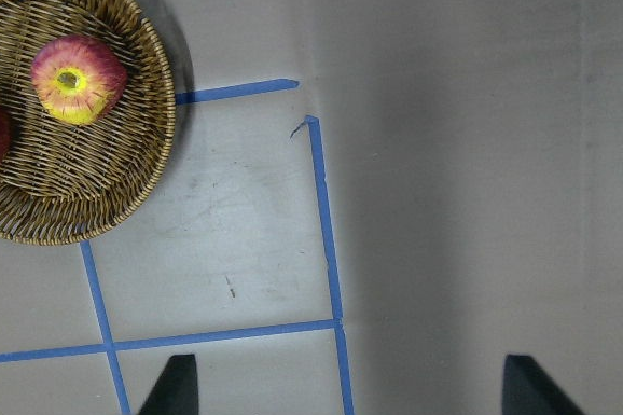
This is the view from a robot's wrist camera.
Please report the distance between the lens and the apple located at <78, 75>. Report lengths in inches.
About 15.1 in.
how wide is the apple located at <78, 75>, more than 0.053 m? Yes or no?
Yes.
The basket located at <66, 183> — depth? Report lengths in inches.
About 18.3 in.
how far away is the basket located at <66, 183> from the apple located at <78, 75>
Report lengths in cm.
About 12.3 cm.
